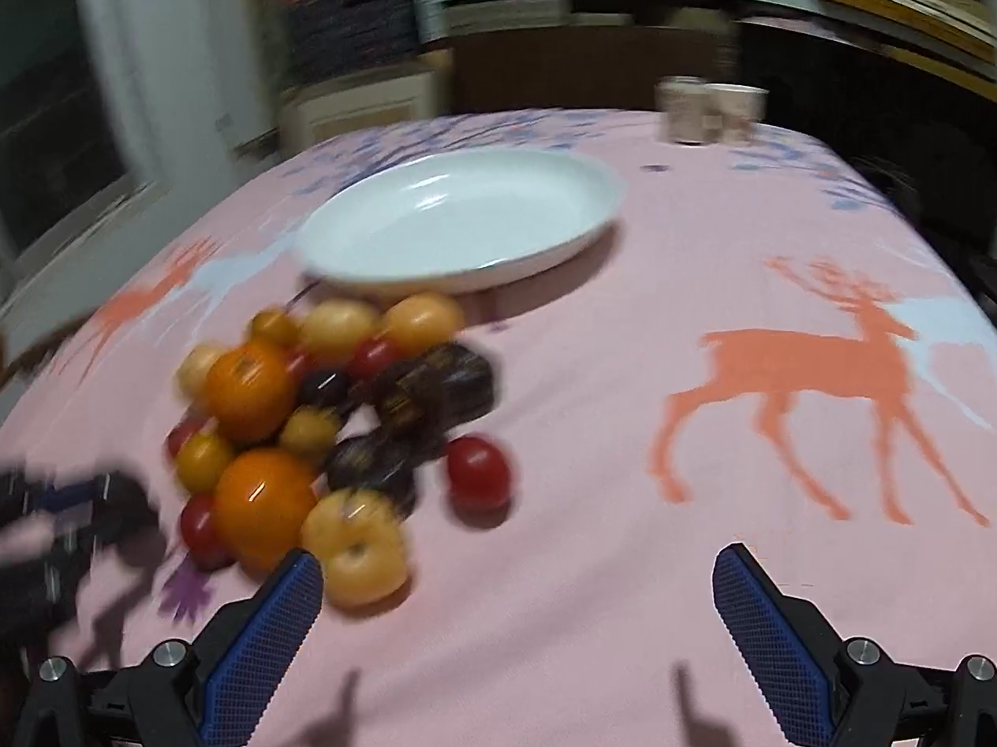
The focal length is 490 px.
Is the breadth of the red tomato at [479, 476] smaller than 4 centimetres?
Yes.
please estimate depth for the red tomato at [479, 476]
18.3 centimetres.
